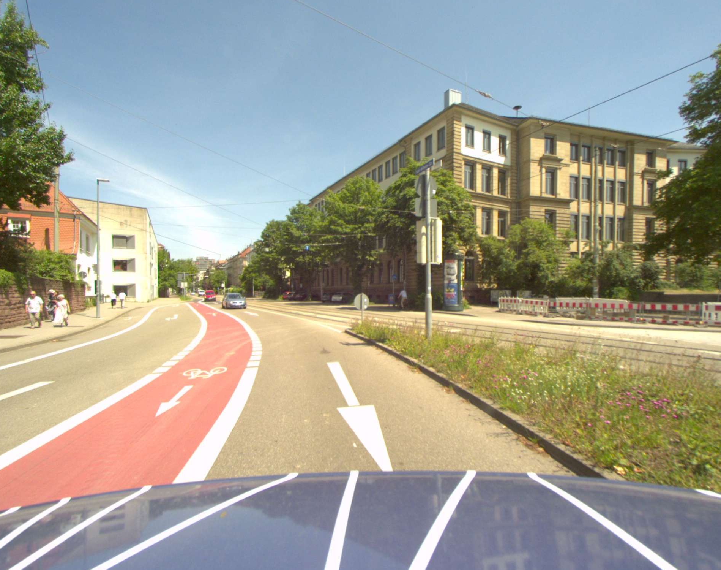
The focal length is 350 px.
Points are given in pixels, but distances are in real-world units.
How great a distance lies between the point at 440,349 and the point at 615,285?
24528mm

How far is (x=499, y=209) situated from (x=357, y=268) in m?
16.5

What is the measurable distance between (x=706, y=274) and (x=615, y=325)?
34737 mm

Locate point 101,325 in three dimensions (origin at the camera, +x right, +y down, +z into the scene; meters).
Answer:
(-13.81, 2.18, 18.10)

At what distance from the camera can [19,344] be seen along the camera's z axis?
1163 cm

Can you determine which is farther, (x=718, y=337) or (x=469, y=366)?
(x=718, y=337)

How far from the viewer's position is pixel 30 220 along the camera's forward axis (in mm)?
26685

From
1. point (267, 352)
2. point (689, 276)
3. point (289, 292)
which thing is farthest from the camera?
point (289, 292)

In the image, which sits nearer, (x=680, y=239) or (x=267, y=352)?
(x=267, y=352)

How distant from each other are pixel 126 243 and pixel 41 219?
2308 centimetres

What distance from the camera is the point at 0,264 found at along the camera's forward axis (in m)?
18.7

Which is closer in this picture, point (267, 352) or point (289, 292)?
point (267, 352)

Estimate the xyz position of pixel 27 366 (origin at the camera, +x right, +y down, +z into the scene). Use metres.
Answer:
(-8.45, 2.07, 8.52)

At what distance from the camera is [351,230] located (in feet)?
120

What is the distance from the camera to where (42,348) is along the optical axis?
11.6 metres

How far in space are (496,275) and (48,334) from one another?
32241mm

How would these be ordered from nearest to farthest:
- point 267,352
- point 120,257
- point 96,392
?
point 96,392
point 267,352
point 120,257

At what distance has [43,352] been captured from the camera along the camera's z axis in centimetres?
1060

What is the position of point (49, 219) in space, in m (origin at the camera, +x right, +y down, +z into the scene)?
(-24.76, -5.19, 27.33)

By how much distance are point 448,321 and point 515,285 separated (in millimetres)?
16792

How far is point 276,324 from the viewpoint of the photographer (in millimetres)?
17796

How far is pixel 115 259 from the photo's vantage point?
5133 centimetres

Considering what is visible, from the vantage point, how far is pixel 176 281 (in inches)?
3107
